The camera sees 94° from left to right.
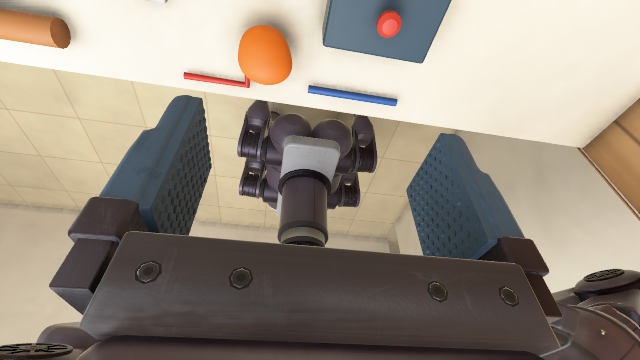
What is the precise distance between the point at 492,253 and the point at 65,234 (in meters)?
2.71

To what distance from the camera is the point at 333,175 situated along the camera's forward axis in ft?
3.46

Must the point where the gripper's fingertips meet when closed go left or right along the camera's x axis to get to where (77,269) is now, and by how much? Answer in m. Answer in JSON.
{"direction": "left", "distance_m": 0.051}

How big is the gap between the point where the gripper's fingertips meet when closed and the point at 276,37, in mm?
284

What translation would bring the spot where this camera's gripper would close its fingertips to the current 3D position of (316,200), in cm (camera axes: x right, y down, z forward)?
(-1.1, 8.0, 83.9)

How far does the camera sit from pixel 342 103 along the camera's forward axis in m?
0.47

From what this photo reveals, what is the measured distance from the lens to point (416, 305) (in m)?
0.06

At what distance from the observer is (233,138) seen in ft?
5.56

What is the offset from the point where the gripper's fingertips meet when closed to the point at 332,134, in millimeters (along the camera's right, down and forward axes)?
(42, -141, 872)

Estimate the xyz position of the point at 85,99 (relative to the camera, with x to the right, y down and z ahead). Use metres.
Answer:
(-1.185, -0.407, 1.499)

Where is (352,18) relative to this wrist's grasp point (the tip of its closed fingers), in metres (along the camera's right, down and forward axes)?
(0.037, -0.168, 0.202)

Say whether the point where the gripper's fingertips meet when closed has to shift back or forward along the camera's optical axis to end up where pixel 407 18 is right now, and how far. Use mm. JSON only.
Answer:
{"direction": "forward", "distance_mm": 203}

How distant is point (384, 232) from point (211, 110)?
1638 millimetres

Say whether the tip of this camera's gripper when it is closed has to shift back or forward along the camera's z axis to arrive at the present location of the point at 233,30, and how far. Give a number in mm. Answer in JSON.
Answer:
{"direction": "forward", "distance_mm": 259}

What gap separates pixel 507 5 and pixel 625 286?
1.502 ft

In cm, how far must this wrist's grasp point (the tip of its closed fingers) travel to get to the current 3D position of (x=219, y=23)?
34.1

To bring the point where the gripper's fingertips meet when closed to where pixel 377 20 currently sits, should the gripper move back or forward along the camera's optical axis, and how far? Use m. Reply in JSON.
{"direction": "forward", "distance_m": 0.189}

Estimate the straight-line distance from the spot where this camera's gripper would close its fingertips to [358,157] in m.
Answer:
0.96

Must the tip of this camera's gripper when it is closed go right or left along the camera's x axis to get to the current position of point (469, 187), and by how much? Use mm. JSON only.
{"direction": "right", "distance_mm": 52}

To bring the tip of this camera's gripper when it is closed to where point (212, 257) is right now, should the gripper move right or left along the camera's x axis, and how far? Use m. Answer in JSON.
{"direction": "left", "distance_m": 0.023}
